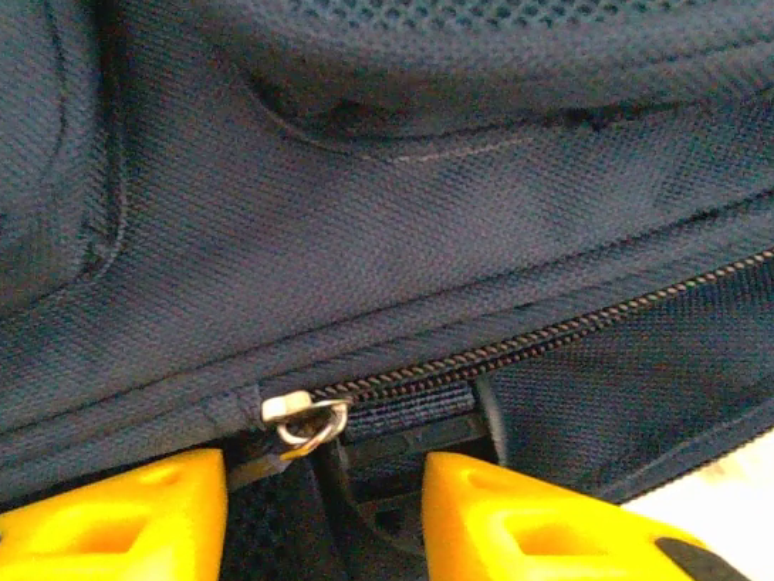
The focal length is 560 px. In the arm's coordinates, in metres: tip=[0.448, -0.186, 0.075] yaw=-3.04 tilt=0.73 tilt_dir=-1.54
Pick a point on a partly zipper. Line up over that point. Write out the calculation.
Partly zipper: at (307, 418)
Spot straight below the gripper: (325, 480)
Gap right in the image ≈ -0.003 m
Gap up in the image ≈ 0.010 m
Image right, in the arm's axes = (cos(yaw), sin(yaw)) = (cos(-3.04), sin(-3.04)) = (-0.995, -0.101)
Image up, in the arm's axes = (-sin(yaw), cos(yaw)) = (0.101, -0.995)
Move = gap right × image right + gap up × image up = -0.003 × (-0.995, -0.101) + 0.010 × (0.101, -0.995) = (0.004, -0.010) m
Goal = tip + move = (0.448, -0.186) + (0.004, -0.010) = (0.452, -0.196) m
Distance to move = √(0.004² + (-0.010)²) = 0.011 m
Lined up before the move (within 0.02 m)? 0.011 < 0.02, so yes
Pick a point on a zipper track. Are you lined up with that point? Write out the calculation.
Zipper track: at (465, 365)
Spot straight below the gripper: (325, 480)
Gap right in the image ≈ 0.021 m
Gap up in the image ≈ 0.018 m
Image right, in the arm's axes = (cos(yaw), sin(yaw)) = (cos(-3.04), sin(-3.04)) = (-0.995, -0.101)
Image up, in the arm's axes = (-sin(yaw), cos(yaw)) = (0.101, -0.995)
Move = gap right × image right + gap up × image up = 0.021 × (-0.995, -0.101) + 0.018 × (0.101, -0.995) = (-0.019, -0.020) m
Goal = tip + move = (0.448, -0.186) + (-0.019, -0.020) = (0.429, -0.206) m
Distance to move = √((-0.019)² + (-0.020)²) = 0.028 m
Lined up (within 0.02 m)? 0.028 ≥ 0.02, so no
